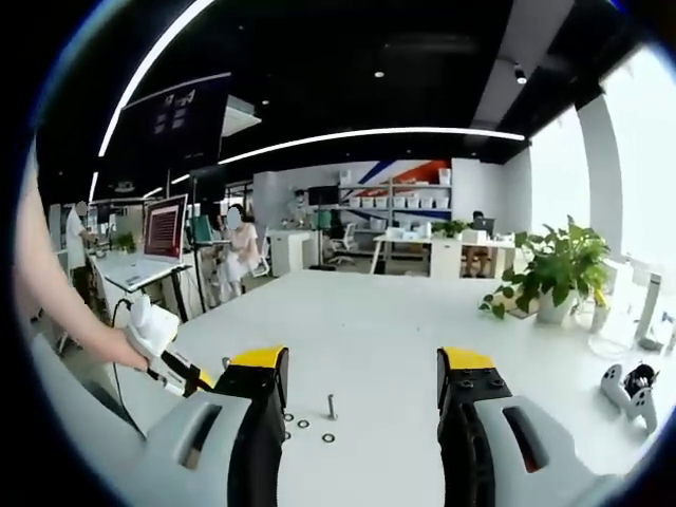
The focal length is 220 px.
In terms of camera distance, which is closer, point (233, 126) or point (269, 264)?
point (233, 126)

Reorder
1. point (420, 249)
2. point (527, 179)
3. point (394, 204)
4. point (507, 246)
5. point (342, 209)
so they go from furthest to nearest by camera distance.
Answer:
point (342, 209) > point (394, 204) > point (420, 249) > point (527, 179) > point (507, 246)

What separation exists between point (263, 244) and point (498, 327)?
8.330 feet

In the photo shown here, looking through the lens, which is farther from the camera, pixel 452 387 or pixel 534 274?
pixel 534 274

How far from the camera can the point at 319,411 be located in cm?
30.7

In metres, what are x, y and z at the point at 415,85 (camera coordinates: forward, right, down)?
(2.380, 0.804, -2.295)

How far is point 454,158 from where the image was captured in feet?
15.618

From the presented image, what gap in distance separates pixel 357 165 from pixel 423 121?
97.29 inches

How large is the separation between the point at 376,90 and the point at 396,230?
217.6 centimetres

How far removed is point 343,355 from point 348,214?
562.7 centimetres

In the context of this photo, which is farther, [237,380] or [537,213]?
[537,213]

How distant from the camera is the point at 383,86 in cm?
248.2

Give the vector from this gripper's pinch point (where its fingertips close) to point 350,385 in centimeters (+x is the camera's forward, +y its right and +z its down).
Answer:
(25.2, -2.5, 20.5)

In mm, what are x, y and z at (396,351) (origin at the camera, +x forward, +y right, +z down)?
(496, 95, 241)

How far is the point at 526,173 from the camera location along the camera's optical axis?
3.252 metres

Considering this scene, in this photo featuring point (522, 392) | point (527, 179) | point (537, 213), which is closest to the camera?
point (522, 392)

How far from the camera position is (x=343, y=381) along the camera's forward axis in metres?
0.390

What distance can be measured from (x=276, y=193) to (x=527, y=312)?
6875 mm

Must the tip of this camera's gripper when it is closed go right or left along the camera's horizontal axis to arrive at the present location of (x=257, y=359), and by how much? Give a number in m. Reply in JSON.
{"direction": "left", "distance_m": 0.057}

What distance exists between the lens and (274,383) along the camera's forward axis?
0.238 ft

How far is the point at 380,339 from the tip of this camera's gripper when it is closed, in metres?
0.464

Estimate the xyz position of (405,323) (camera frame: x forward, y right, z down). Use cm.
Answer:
(63.8, 14.4, 21.8)

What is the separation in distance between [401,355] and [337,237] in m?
4.461

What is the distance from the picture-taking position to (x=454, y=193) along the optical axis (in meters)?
4.857

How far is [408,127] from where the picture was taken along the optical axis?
133.91 inches

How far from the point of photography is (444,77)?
2070 mm

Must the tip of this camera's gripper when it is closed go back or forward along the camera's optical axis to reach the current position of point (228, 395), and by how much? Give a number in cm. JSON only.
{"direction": "back", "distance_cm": 7.0}
